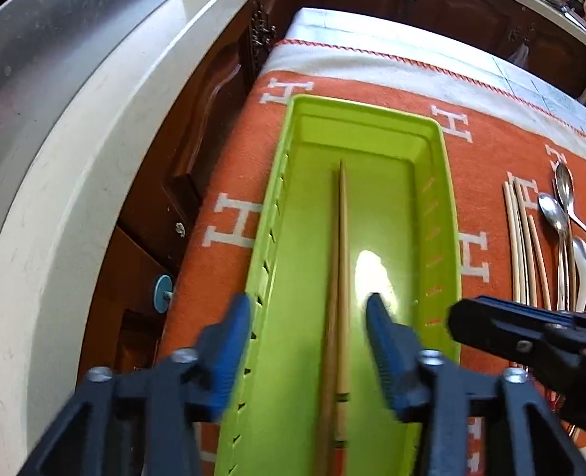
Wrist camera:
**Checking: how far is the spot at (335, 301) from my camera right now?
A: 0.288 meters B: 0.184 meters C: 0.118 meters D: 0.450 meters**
B

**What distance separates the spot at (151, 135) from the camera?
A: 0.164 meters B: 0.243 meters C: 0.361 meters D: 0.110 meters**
A

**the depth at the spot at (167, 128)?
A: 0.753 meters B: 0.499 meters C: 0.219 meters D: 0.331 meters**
C

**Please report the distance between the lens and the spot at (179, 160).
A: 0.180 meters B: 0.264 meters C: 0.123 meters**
B

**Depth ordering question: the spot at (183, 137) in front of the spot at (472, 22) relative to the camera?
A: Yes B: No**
A

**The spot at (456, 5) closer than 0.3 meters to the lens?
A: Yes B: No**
B

